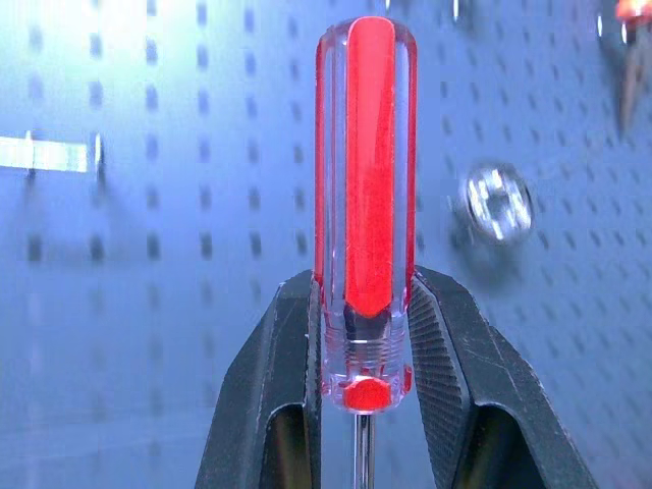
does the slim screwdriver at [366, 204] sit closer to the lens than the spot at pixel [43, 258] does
yes
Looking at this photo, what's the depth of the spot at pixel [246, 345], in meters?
0.072 meters
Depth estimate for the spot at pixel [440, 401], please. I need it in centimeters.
7.1 centimeters
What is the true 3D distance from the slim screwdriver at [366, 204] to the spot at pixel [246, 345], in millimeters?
38 millimeters
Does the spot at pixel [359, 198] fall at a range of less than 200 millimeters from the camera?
yes
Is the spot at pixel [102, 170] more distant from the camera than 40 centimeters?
no
